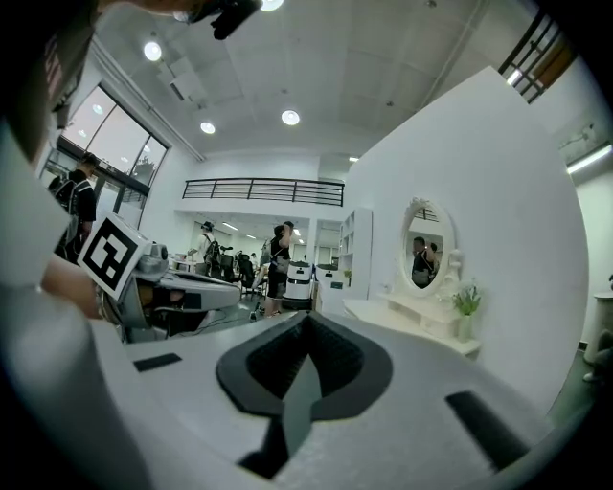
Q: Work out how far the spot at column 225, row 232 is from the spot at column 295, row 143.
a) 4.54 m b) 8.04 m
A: a
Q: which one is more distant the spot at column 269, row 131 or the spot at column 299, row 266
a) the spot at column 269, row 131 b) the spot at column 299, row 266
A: a
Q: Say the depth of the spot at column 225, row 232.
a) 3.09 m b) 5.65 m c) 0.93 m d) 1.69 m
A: b
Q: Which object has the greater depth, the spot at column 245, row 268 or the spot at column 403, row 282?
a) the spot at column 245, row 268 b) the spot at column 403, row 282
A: a
